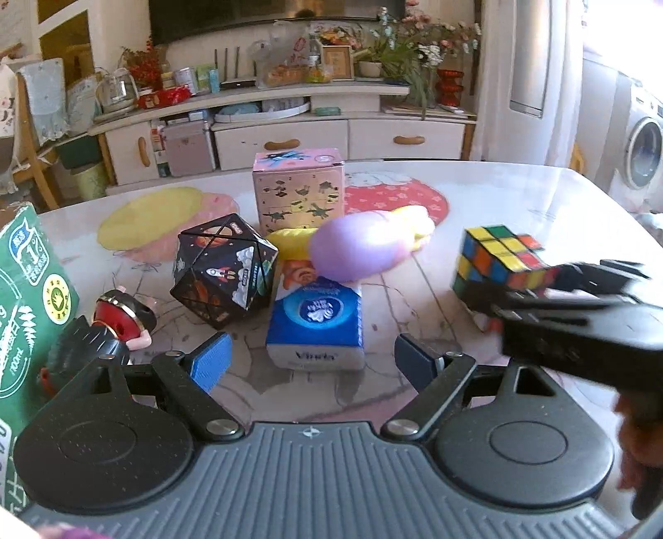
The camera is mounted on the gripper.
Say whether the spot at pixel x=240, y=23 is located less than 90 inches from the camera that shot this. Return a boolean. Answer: true
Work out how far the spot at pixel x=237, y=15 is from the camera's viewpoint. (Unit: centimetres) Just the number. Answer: 101.1
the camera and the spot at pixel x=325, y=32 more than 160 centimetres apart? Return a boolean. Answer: false
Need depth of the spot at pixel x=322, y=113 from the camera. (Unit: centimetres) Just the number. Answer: 113.8
